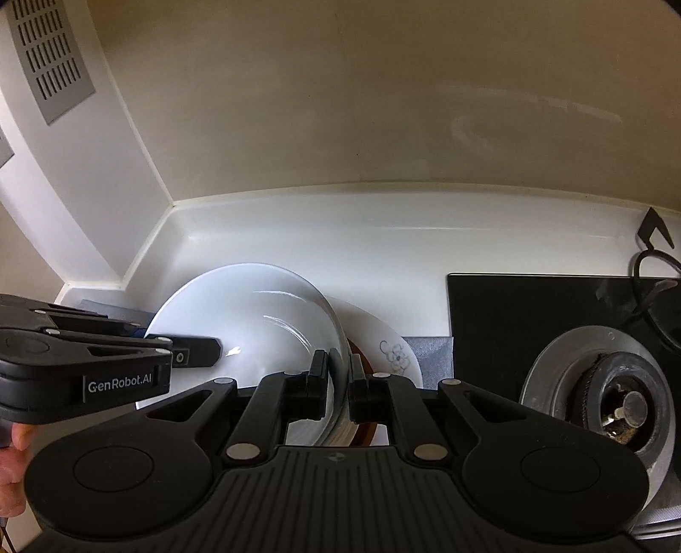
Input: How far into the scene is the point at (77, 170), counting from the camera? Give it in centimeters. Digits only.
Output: 23
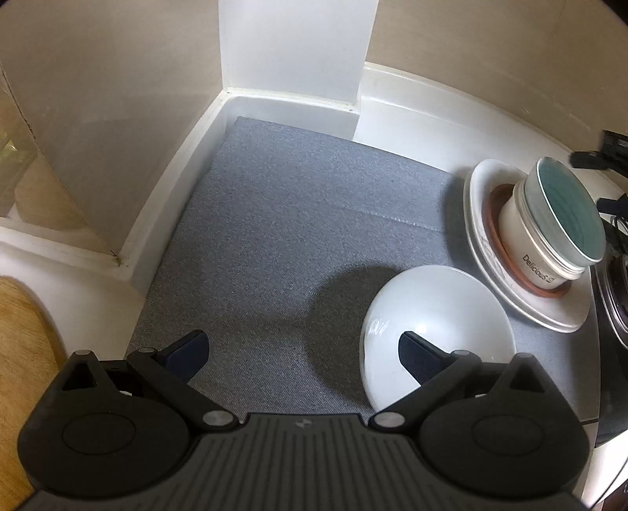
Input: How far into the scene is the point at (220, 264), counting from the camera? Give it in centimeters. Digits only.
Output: 22
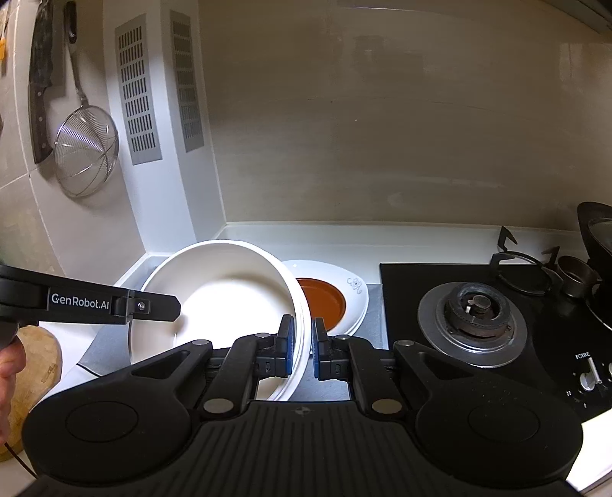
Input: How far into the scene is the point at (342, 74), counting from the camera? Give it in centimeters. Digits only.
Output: 46
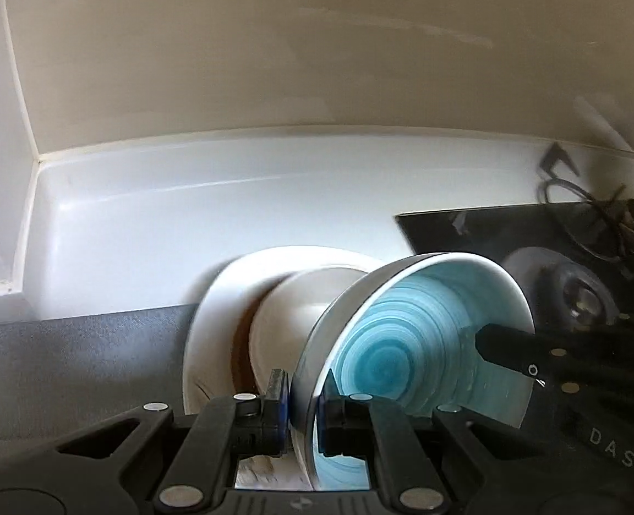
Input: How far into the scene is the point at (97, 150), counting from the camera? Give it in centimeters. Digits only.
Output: 33
